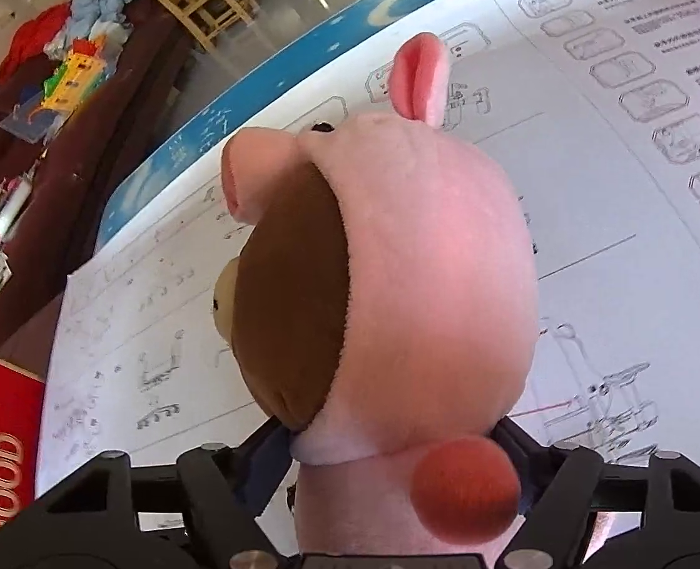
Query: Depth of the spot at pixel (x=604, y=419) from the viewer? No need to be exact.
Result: I'd say 17 centimeters.
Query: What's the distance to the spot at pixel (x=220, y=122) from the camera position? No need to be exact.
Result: The camera is 52 centimeters from the spot at pixel (x=220, y=122).
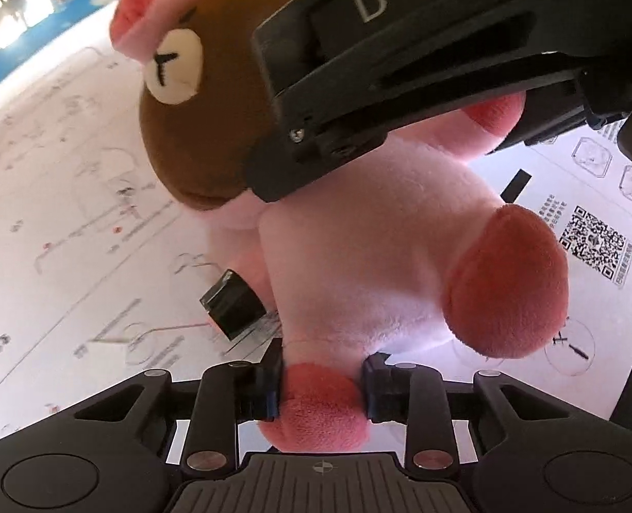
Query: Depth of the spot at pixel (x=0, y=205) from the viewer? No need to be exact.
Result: I'd say 22 centimeters.
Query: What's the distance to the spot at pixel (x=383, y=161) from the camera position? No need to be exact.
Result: The camera is 12 centimeters from the spot at pixel (x=383, y=161).
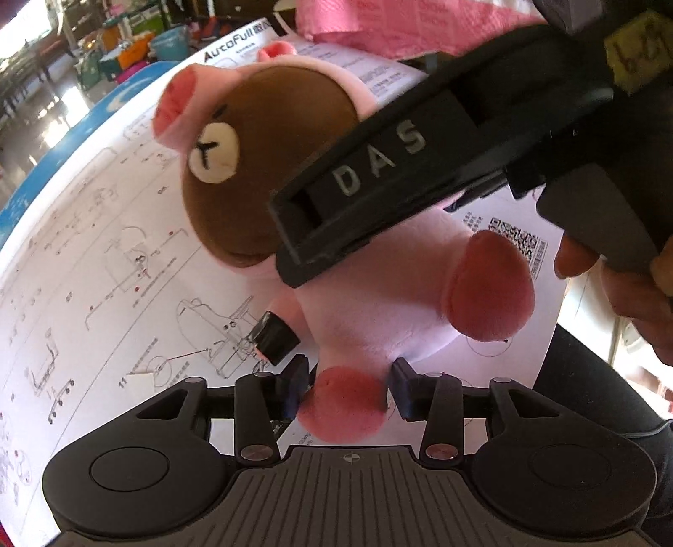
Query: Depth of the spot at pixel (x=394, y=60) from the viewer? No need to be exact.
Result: I'd say 35 centimeters.
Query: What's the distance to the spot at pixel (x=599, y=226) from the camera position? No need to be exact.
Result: The camera is 8 centimeters from the spot at pixel (x=599, y=226).
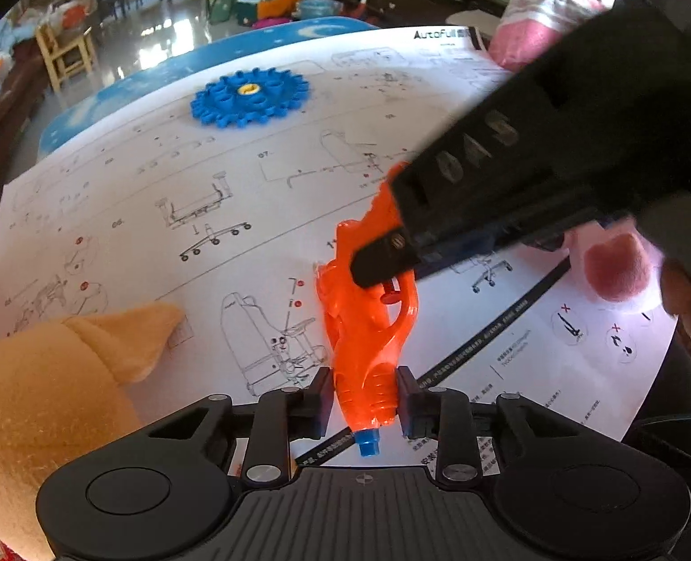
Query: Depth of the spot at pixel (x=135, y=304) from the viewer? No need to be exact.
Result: I'd say 18 centimeters.
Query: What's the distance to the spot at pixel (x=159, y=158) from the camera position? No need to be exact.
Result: The camera is 25 centimeters from the spot at pixel (x=159, y=158).
